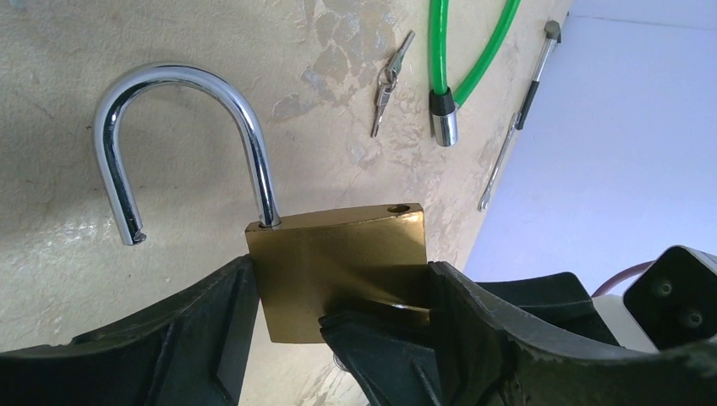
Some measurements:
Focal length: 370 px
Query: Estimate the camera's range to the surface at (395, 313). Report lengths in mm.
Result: 147 mm
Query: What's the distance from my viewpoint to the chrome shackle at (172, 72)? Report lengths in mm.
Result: 141 mm
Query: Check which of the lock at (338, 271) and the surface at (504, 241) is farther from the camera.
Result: the surface at (504, 241)
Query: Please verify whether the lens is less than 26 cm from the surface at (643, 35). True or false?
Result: false
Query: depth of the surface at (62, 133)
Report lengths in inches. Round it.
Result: 5 in
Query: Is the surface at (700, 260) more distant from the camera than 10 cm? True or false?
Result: true
